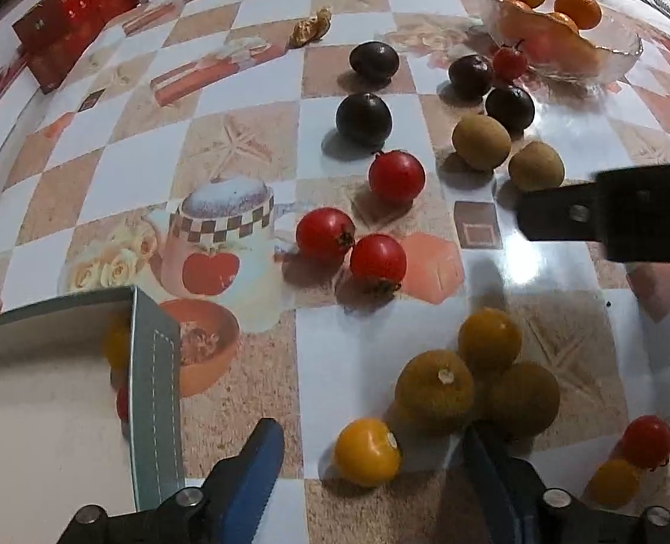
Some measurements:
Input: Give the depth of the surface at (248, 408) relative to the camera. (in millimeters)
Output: About 125 mm
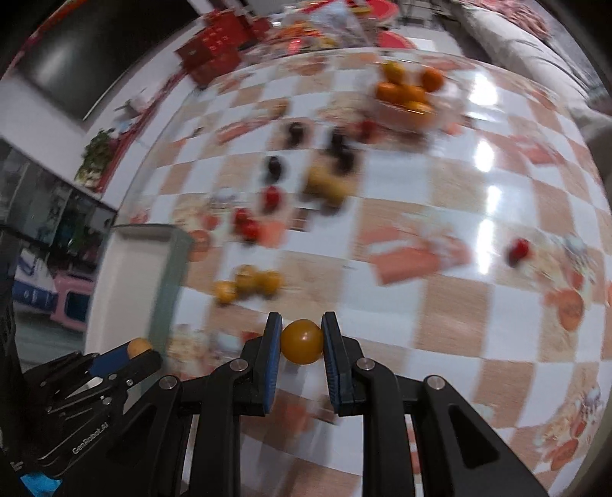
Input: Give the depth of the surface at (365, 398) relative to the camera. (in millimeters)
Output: About 64 mm
